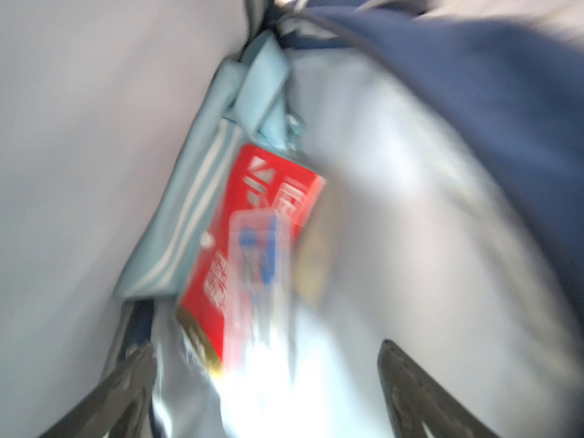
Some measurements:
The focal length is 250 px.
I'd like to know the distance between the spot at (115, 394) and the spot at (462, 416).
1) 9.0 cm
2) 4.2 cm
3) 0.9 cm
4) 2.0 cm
1
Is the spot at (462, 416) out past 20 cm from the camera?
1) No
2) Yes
1
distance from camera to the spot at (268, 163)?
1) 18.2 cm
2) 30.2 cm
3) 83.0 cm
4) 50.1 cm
1
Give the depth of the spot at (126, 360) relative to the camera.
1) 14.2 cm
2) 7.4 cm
2
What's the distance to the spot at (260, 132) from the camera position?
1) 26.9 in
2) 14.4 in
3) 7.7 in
3
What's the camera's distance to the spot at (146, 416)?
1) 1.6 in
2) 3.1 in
2
